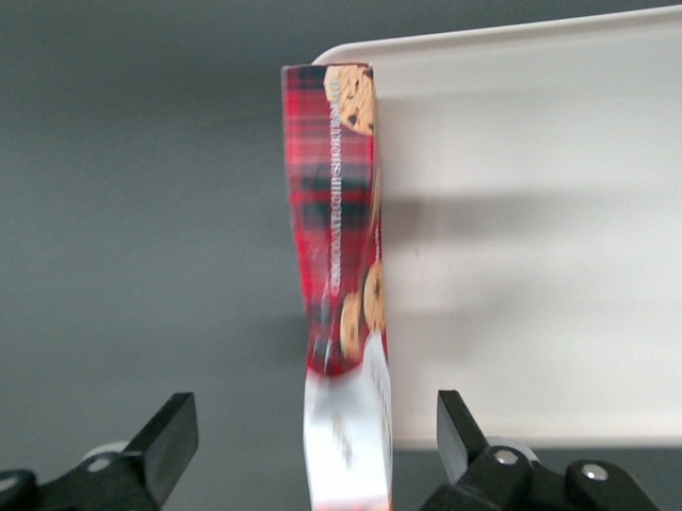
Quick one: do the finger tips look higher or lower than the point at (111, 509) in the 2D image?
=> The finger tips are higher in the 2D image.
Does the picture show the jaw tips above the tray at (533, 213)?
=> No.
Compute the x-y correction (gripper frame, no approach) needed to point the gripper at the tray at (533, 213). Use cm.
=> Move 12.6 centimeters to the right and 6.6 centimeters up.
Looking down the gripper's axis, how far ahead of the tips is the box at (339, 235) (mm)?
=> 14 millimeters along the approach axis.
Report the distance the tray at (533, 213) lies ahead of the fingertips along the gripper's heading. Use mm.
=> Something like 94 millimeters.
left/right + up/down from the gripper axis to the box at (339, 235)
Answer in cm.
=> The sideways and vertical offset from the gripper's axis to the box at (339, 235) is 1.0 centimeters to the right and 6.1 centimeters up.
